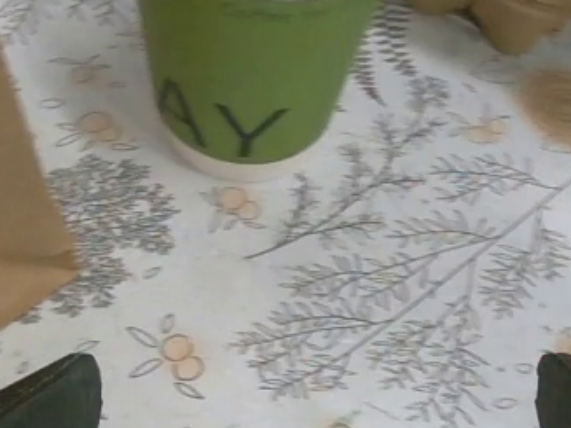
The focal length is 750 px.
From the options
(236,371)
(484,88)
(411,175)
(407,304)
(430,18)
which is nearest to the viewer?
(236,371)

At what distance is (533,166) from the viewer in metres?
0.299

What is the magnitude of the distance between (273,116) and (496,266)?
0.100 meters

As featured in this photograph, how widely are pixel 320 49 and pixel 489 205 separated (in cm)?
10.6

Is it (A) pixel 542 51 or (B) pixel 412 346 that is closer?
(B) pixel 412 346

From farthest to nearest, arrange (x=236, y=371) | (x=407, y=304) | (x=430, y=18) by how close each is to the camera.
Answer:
(x=430, y=18) > (x=407, y=304) > (x=236, y=371)

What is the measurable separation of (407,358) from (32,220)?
0.409ft

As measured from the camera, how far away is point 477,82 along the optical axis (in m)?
0.321

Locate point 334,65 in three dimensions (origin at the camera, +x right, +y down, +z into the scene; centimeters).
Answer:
(1.5, -4.5, 23.0)

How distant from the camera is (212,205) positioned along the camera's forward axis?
27.1 centimetres

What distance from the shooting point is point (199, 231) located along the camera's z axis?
265mm

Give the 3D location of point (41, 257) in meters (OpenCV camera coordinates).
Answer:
(-0.075, 0.014, 0.235)

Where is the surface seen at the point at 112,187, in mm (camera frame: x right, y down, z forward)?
(-61, -9, 270)

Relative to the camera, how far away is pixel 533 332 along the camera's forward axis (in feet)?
0.842

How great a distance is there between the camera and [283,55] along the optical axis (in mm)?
214

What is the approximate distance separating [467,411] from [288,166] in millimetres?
106

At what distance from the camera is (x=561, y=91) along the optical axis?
32.5 cm

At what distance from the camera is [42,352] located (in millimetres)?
234

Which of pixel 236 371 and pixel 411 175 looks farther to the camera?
pixel 411 175

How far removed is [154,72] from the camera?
25.1 cm

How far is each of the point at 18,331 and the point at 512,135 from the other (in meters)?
0.203

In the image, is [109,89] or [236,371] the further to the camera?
[109,89]

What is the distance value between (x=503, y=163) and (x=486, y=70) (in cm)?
5.1
